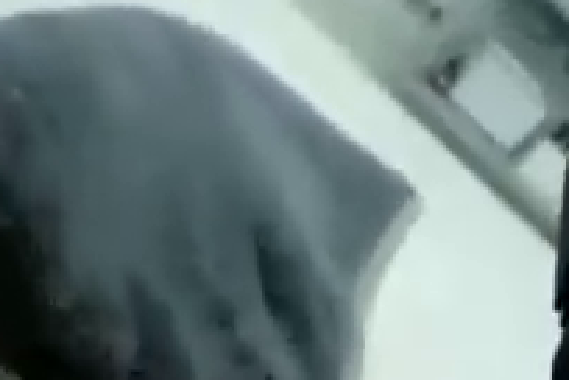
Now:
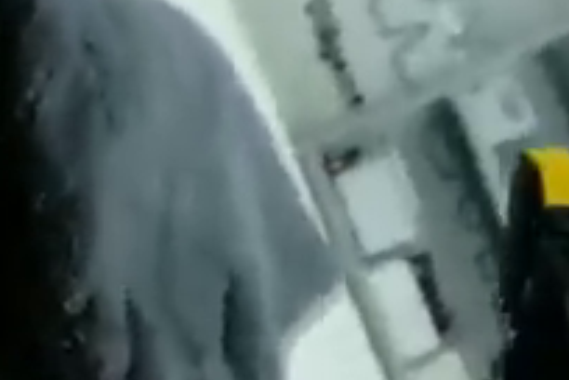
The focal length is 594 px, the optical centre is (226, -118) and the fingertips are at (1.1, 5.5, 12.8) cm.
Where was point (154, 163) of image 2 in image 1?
[135, 155]
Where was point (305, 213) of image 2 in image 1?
[360, 147]
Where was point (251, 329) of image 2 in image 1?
[296, 277]
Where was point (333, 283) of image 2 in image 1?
[406, 203]
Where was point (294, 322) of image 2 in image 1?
[369, 253]
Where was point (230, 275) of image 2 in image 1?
[255, 232]
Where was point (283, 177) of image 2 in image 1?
[321, 122]
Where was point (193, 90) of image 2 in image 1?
[173, 79]
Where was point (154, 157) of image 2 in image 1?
[134, 151]
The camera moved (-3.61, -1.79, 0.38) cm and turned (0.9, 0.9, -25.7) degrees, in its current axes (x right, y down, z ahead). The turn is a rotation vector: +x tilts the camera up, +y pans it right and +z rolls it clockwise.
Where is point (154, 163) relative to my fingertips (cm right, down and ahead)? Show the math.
In image 1: (135, 155)
Lens distortion: significant, but it mostly cancels in the depth
With the camera's turn undone = (135, 155) rotated by (-0.9, -0.9, 25.7) degrees = (12, 98)
Disparity in x = 12 - 154 = -142 px
Pixels from centre = 12 - 226 = -214 px
Depth = (focal length * move right - pixels from centre * move ahead) / disparity = (594 * (-3.61) - (-214) * 0.38) / (-142) = (-2144.34 - (-81.32)) / (-142) = -2063.02 / (-142) = 14.5 cm
Right of the camera ≈ -1.9 cm
Down from the camera ≈ 7.5 cm
Offset = (right, down, depth) - fingertips = (-1.9, 7.5, 14.5) - (1.1, 5.5, 12.8) = (-3.0, 2.0, 1.7) cm
If I closed now, would that point be between the fingertips? no
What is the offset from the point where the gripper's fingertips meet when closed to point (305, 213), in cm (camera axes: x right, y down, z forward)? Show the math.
In image 1: (360, 147)
Lens distortion: too large to triangulate
Estimated depth ≈ 24.2 cm
Right of the camera ≈ 3.6 cm
Down from the camera ≈ 15.3 cm
Offset = (right, down, depth) - fingertips = (3.6, 15.3, 24.2) - (1.1, 5.5, 12.8) = (2.5, 9.8, 11.4) cm
If I closed now, would that point be between the fingertips? no
